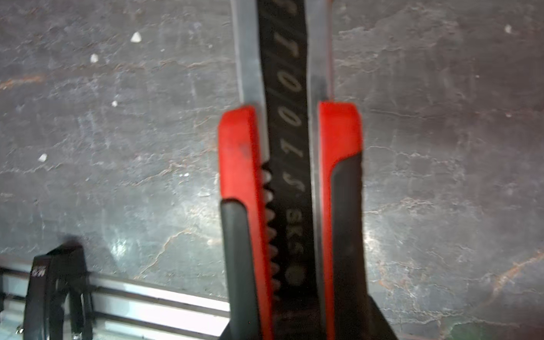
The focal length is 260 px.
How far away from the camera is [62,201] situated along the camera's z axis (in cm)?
30.8

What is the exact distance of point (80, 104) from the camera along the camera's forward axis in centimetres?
28.4

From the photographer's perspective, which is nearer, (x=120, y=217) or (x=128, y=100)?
(x=128, y=100)

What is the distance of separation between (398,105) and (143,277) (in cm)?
30.7

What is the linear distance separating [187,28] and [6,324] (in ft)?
1.264

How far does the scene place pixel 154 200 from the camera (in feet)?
0.929

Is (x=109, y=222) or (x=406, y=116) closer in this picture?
(x=406, y=116)

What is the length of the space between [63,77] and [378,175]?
321 millimetres

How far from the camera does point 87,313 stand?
0.316 m

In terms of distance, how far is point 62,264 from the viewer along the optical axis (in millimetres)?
294

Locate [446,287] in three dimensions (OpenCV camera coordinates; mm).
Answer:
(166, 104, 229)

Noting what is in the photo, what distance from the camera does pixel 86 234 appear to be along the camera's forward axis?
308 mm

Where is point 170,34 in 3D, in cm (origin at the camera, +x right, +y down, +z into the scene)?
(-9.2, -11.8, 25.2)

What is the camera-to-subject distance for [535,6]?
0.588ft

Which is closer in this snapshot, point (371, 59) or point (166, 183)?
point (371, 59)

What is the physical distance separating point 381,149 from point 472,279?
0.471ft

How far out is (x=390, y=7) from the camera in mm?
204

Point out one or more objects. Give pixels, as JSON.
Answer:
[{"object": "red-and-black utility knife", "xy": [285, 120]}]
